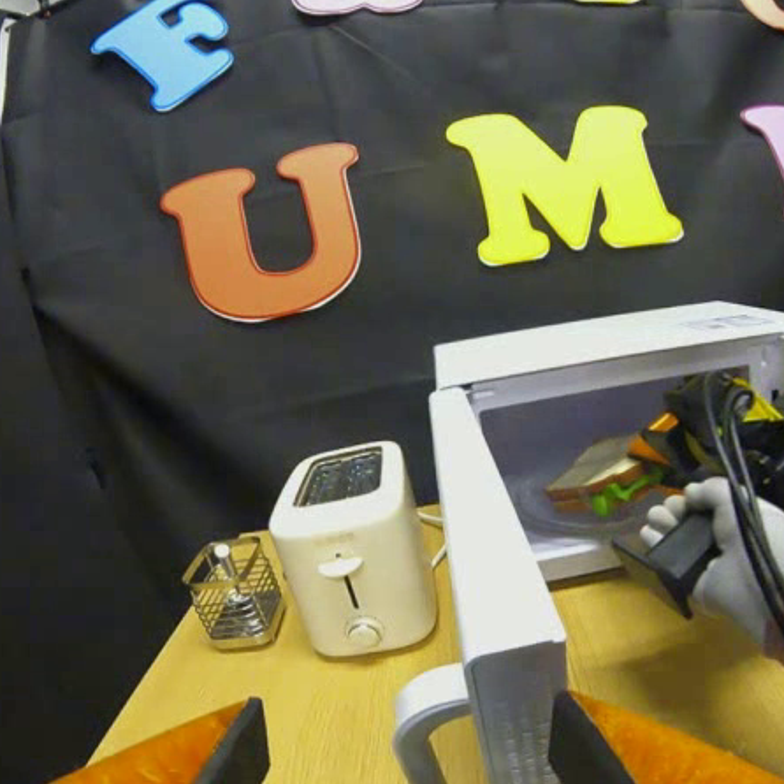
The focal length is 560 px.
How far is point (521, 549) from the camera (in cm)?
18.6
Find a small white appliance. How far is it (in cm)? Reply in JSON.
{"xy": [552, 387], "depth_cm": 43.6}
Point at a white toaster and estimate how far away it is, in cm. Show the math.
Position in the image: (341, 524)
Opposite edges: (284, 569), (420, 535)
Apparent size = sqrt((420 - 284)**2 + (569 - 535)**2) = 140 px
Actual size ~ 11.8 cm
Distance = focal length * actual size / apparent size = 560 * 11.8 / 140 = 47.2 cm
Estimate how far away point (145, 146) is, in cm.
64.9
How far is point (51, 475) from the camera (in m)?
0.699
